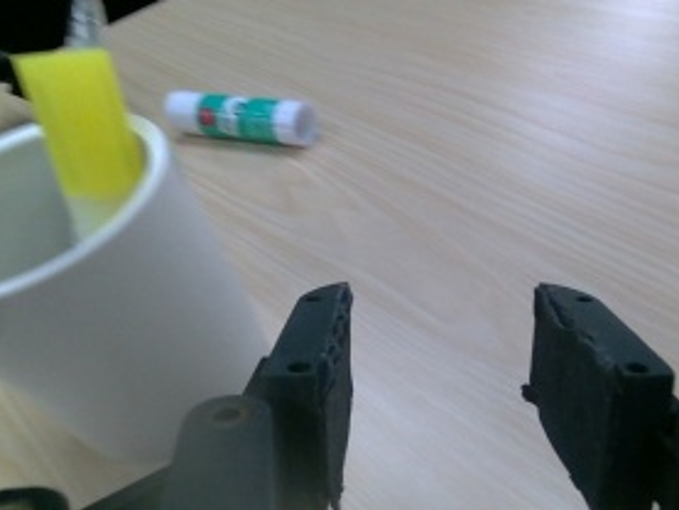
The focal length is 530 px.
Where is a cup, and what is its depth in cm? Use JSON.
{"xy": [62, 305], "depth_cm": 13.5}
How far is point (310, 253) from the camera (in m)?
0.260
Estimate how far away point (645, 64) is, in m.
0.326
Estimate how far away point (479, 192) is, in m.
0.271
